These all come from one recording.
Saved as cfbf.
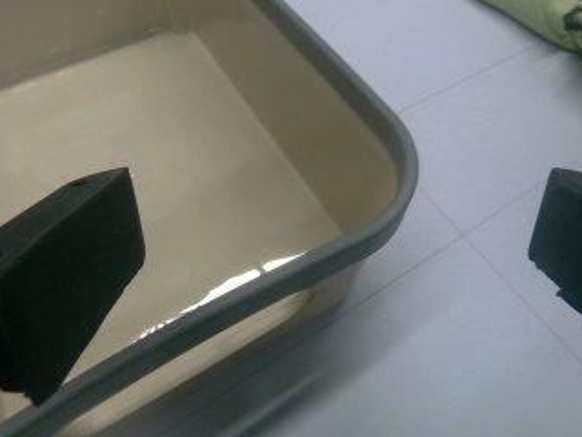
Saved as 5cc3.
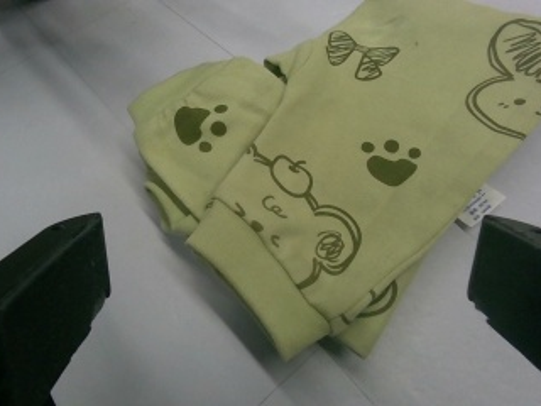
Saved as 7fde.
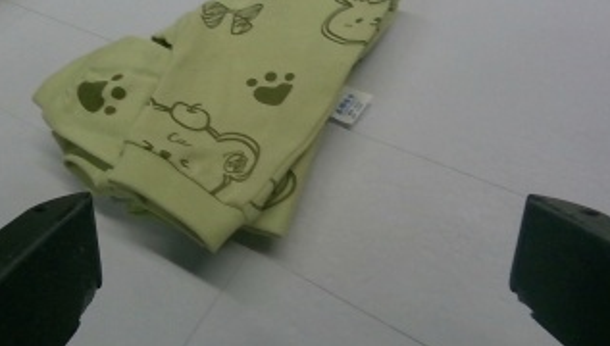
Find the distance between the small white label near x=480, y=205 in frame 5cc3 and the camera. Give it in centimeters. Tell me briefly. Estimated at 19.2 cm.
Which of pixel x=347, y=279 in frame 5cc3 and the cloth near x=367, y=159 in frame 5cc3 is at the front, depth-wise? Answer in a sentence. The closer one is pixel x=347, y=279 in frame 5cc3.
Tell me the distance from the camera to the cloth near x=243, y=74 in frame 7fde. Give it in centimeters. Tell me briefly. Depth: 25.1 cm.
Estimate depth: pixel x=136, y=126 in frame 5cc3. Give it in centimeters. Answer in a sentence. It's roughly 18.0 cm from the lens.
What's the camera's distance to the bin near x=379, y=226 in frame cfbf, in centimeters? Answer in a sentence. The depth is 12.0 cm.
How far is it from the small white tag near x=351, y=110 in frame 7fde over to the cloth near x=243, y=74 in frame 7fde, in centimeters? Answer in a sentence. It's about 6.9 cm.
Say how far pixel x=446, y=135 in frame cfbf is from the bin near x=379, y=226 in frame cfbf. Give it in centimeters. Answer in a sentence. It comes to 16.3 cm.
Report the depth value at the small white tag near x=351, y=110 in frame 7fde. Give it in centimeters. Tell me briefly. Close to 25.8 cm.
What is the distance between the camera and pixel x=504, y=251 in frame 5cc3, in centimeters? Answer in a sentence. It's 8.4 cm away.
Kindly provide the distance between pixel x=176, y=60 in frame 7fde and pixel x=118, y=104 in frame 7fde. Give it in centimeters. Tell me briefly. Best guess: 4.5 cm.
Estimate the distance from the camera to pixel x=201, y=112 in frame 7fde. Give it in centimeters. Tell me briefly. About 22.7 cm from the camera.
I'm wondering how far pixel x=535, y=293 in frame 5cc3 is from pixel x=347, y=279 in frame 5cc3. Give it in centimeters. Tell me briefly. About 8.2 cm apart.
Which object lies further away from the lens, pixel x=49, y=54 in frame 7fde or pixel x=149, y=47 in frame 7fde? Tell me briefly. Pixel x=49, y=54 in frame 7fde.
